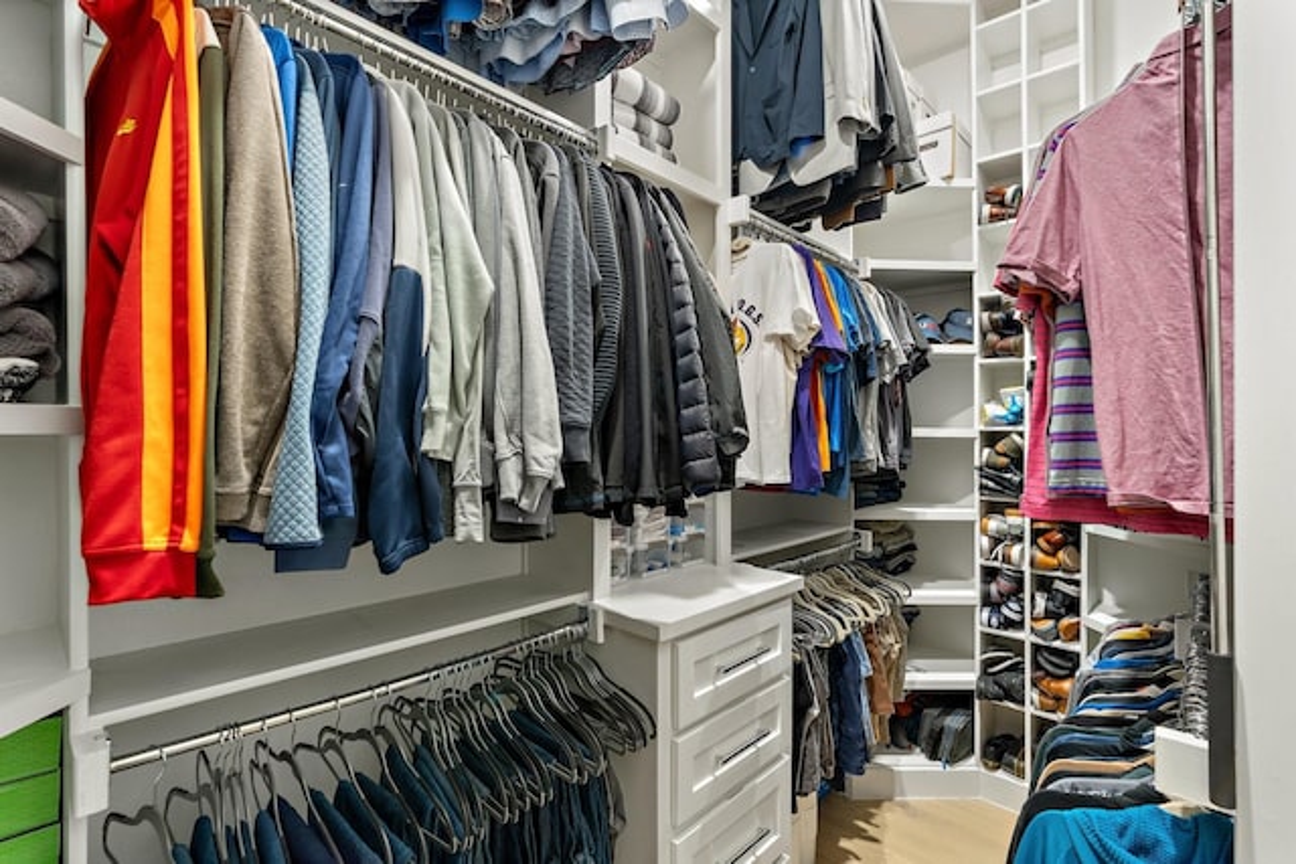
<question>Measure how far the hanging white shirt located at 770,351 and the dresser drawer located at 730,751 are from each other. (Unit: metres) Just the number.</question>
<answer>0.93</answer>
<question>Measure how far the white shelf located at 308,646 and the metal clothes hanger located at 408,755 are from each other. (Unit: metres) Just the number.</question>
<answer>0.33</answer>
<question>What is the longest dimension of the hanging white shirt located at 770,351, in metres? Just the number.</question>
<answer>0.59</answer>
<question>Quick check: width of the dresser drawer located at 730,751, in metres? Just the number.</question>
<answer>0.34</answer>
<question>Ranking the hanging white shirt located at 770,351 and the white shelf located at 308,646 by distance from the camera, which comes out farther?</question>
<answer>hanging white shirt</answer>
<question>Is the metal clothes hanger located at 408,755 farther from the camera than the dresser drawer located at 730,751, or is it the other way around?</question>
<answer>dresser drawer</answer>
